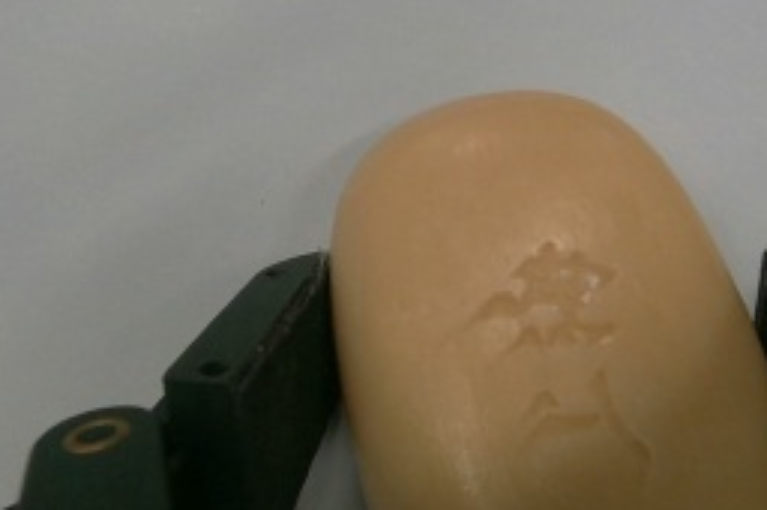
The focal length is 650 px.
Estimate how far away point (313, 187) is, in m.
0.116
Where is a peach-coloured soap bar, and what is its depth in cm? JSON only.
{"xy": [576, 457], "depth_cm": 6.8}
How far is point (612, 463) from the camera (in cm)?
6.9
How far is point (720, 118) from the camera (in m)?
0.124
